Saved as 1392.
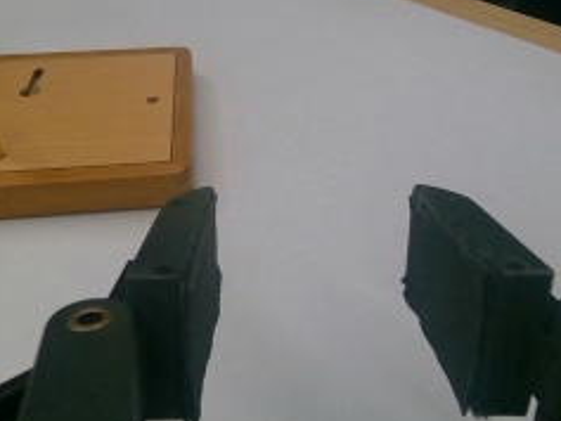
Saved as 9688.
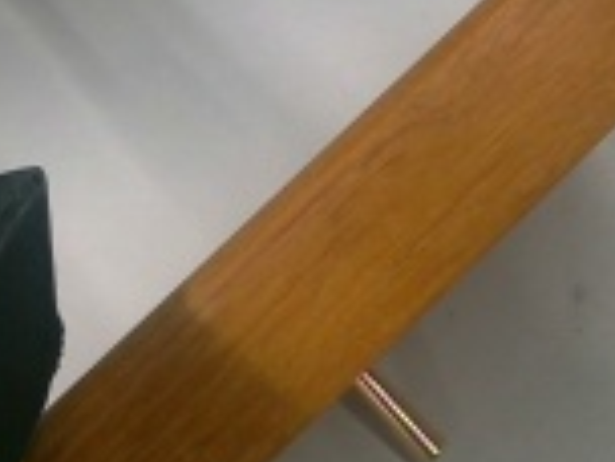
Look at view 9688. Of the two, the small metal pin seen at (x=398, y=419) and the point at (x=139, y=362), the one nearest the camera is the point at (x=139, y=362).
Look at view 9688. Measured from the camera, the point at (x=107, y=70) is 25.4 centimeters away.
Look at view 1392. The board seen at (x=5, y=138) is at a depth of 23.7 centimeters.
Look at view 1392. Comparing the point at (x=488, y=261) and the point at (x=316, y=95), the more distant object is the point at (x=316, y=95).
